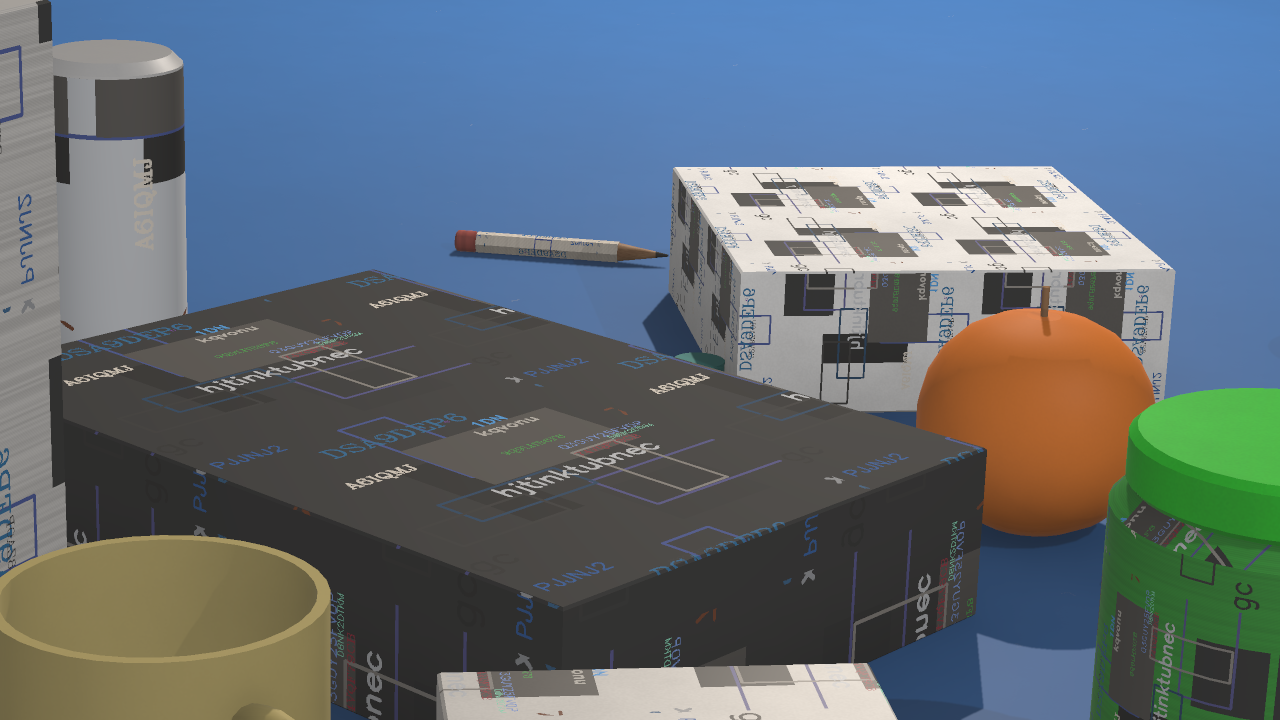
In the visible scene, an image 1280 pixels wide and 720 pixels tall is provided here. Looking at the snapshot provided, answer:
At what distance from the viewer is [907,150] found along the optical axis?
1532mm

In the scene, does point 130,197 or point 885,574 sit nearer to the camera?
point 885,574

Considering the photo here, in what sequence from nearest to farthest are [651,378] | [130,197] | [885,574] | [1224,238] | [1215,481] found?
1. [1215,481]
2. [885,574]
3. [651,378]
4. [130,197]
5. [1224,238]

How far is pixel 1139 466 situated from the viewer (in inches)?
27.46

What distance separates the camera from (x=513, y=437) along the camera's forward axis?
2.895ft

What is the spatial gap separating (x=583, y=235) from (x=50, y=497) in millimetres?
604

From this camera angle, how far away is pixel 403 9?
188.3 cm

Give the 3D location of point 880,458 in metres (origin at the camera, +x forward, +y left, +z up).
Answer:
(0.875, -0.073, -0.030)

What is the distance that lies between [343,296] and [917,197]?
283mm

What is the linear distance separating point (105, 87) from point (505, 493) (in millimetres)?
275

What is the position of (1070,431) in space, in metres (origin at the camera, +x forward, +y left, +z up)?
(0.934, -0.140, -0.023)

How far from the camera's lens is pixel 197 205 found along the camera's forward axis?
4.498 ft

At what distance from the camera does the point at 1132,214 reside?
1.413 m

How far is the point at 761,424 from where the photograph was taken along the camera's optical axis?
2.960 feet

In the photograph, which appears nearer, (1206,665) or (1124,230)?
(1206,665)

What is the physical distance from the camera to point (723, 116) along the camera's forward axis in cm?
159.9

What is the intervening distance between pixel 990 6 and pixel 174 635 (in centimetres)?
135.1
